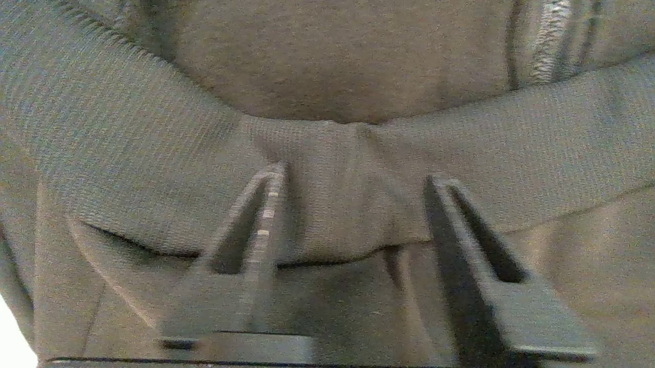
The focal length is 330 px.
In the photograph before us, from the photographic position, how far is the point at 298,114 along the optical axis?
173mm

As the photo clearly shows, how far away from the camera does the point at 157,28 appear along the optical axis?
0.501 ft

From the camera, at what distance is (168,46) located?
0.512 ft

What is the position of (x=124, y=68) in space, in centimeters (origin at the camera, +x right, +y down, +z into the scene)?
(-8.7, -5.2, 14.2)

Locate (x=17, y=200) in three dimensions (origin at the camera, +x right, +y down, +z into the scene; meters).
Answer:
(-0.157, 0.006, 0.169)

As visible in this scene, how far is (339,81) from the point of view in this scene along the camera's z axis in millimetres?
162

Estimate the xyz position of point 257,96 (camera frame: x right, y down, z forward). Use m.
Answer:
(-0.035, -0.047, 0.169)

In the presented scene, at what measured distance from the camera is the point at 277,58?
157mm

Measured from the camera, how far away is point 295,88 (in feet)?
0.54

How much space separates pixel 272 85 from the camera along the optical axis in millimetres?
166

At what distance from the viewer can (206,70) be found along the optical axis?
0.530ft

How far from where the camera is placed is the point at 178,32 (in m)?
0.15
